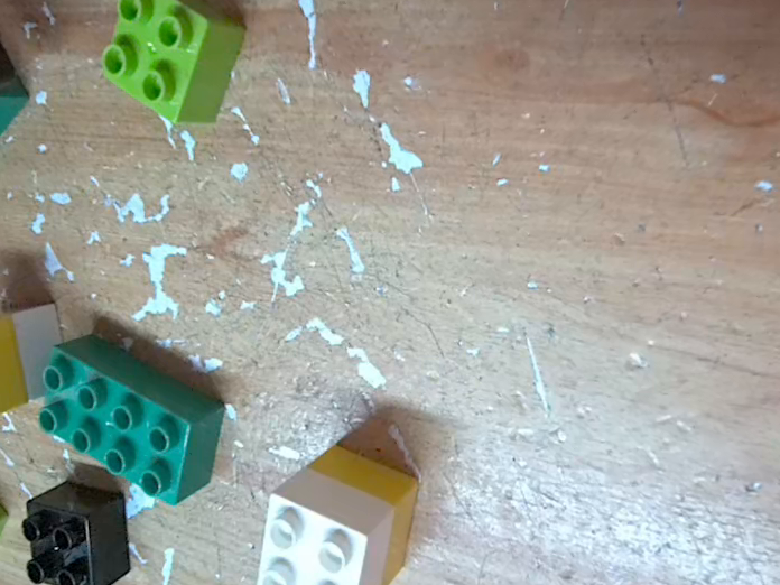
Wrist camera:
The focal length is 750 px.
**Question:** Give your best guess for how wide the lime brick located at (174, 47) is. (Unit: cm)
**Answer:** That'd be about 3.6 centimeters.

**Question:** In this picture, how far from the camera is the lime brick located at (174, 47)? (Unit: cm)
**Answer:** Somewhere near 22.2 centimeters.

